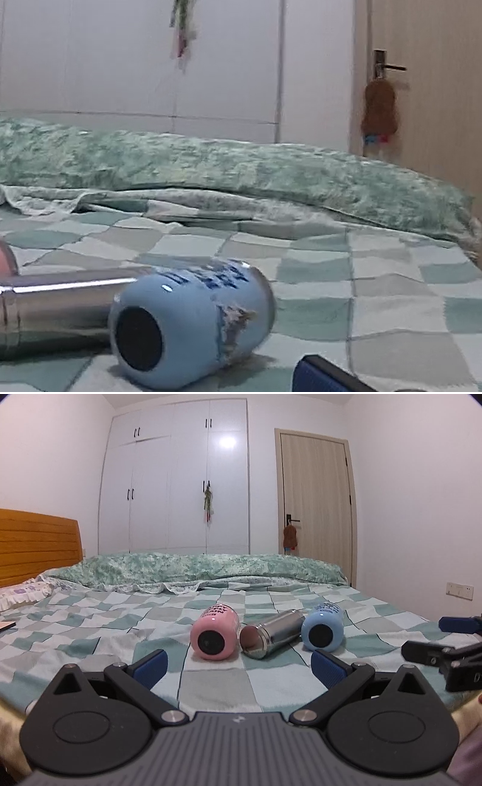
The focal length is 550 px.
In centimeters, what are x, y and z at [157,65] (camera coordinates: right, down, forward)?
(-34.7, -56.7, 231.6)

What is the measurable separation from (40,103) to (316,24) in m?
1.288

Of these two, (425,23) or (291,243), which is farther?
(425,23)

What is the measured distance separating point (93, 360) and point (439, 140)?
6.926 ft

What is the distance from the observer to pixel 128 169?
113.3cm

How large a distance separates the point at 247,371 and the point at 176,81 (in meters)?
2.034

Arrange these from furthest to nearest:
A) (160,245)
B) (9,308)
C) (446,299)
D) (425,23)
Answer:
(425,23) > (160,245) > (446,299) > (9,308)

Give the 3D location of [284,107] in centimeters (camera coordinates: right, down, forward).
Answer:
(18.6, -36.5, 228.3)

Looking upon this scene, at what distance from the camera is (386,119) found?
2.214m

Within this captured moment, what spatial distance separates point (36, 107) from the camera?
2385 millimetres

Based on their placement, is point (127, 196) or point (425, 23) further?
point (425, 23)

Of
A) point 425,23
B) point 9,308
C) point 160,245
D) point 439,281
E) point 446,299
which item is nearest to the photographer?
point 9,308

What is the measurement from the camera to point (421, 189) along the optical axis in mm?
1147

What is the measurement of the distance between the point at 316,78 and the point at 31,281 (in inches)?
78.95

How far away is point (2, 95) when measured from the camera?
2401 mm

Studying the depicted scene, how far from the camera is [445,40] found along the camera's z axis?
7.202ft

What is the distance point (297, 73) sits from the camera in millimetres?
2266

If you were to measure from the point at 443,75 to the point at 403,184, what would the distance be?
1.276 meters

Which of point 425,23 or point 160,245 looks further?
point 425,23

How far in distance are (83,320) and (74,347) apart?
26 mm

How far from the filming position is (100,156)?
3.872ft

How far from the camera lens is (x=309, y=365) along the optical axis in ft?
0.417

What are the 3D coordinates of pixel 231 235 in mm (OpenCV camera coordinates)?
(-16, 69, 955)
